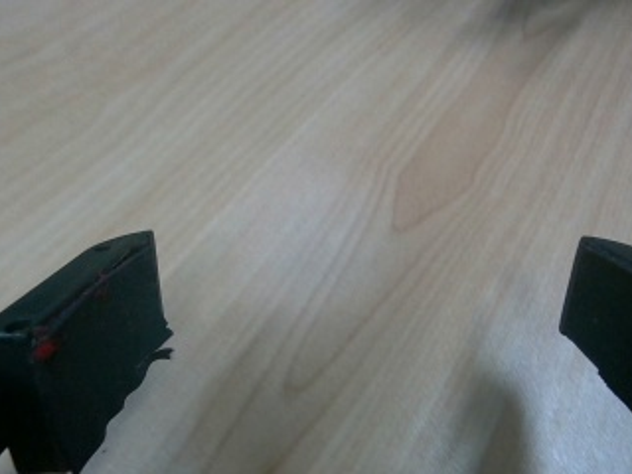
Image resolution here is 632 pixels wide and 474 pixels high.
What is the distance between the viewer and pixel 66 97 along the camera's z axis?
183mm

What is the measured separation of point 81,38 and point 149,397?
18.5 centimetres

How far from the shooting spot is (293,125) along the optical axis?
167 mm

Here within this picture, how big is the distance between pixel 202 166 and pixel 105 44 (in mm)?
102

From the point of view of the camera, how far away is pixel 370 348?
0.115m

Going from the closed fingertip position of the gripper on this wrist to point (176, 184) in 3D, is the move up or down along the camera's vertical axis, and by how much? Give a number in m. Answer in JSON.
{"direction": "up", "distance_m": 0.026}

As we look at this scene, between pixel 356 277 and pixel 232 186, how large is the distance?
0.182 feet

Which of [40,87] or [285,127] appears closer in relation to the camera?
[285,127]

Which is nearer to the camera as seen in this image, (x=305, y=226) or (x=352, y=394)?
(x=352, y=394)

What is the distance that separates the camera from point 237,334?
11.9 cm

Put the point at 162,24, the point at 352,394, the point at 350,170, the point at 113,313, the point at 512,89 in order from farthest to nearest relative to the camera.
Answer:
the point at 162,24 > the point at 512,89 > the point at 350,170 > the point at 352,394 > the point at 113,313

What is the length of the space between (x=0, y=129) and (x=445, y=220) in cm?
17.6

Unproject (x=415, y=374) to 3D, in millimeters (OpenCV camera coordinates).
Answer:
(26, 36, 110)

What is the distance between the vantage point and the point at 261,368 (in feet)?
0.371

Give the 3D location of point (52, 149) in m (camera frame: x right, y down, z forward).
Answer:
(-0.101, -0.034, 0.165)

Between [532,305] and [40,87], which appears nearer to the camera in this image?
[532,305]

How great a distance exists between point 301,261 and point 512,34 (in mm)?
155

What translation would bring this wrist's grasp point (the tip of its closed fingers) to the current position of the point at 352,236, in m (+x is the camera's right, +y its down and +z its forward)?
(0.000, -0.008, 0.023)

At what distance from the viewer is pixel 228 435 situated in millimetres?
104

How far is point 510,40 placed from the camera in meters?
0.195

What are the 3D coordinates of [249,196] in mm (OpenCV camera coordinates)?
(-23, -14, 147)

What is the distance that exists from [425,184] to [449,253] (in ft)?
0.093

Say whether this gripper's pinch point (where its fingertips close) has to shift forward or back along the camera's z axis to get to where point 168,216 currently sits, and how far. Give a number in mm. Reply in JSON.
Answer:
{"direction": "forward", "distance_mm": 30}

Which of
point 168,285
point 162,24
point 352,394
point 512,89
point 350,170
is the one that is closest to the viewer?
point 352,394

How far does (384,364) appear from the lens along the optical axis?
0.112m

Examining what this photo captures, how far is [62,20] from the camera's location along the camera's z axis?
0.220 meters

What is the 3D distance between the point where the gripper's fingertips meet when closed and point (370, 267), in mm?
17
